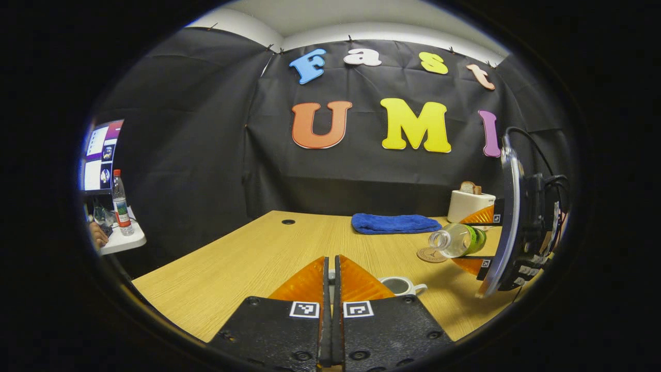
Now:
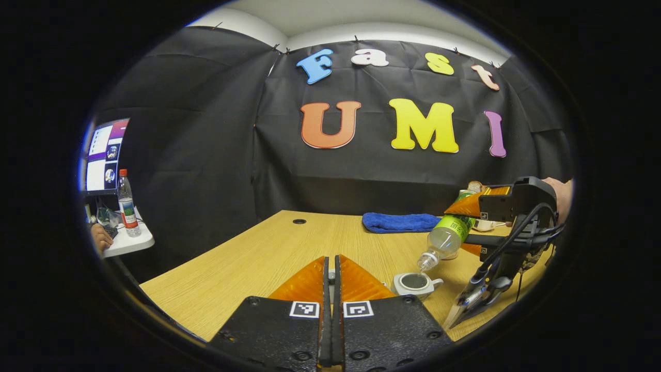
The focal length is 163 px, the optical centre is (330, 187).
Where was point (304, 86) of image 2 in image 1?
[296, 86]
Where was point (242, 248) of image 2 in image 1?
[229, 248]
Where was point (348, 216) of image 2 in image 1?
[337, 217]
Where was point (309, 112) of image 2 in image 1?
[300, 112]
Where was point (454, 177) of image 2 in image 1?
[446, 177]
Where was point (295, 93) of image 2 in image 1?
[286, 93]
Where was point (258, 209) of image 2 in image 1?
[249, 209]
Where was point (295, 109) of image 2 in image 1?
[287, 110]
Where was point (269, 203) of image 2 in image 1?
[260, 203]
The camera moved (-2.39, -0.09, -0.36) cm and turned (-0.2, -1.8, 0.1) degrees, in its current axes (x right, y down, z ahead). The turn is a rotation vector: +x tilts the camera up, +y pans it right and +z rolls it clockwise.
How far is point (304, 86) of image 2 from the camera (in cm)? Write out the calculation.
Match in image 1: (296, 86)
Lens distortion: too large to triangulate
Depth ≈ 80.4 cm
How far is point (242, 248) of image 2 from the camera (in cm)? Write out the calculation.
Match in image 1: (229, 248)
Lens distortion: too large to triangulate
Depth ≈ 34.8 cm
